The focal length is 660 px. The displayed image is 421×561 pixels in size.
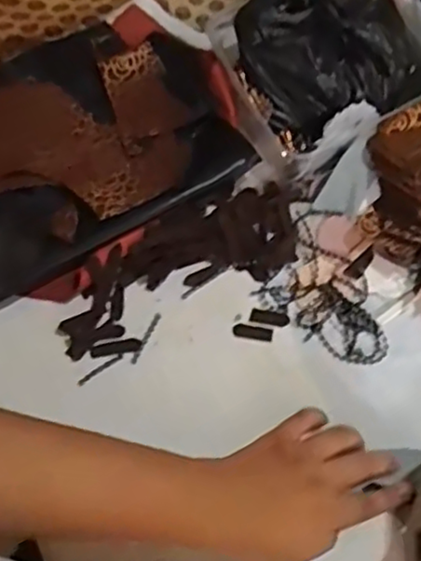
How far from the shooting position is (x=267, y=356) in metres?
0.50

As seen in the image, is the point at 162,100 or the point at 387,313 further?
the point at 162,100

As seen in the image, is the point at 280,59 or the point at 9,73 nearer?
the point at 280,59

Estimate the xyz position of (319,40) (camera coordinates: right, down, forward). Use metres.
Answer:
(0.085, -0.186, 0.511)

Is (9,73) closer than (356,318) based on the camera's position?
No

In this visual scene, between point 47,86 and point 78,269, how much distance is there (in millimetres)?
179

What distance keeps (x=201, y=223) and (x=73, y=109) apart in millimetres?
155

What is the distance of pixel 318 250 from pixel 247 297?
0.230 ft

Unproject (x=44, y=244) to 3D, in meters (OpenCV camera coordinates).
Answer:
(-0.127, -0.027, 0.512)

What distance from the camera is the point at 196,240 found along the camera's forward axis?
540 millimetres

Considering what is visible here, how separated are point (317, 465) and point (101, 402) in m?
0.17

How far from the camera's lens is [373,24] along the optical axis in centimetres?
53.3

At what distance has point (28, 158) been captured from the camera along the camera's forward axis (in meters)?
0.55

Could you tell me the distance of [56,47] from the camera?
2.000ft

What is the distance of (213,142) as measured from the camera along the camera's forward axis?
560 mm

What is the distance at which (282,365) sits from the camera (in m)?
0.50

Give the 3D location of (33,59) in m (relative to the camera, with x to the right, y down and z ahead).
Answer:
(-0.160, -0.200, 0.608)

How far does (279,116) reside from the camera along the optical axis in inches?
20.90

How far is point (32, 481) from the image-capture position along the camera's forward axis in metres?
0.34

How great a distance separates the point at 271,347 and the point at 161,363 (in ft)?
0.28

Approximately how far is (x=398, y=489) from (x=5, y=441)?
0.27m
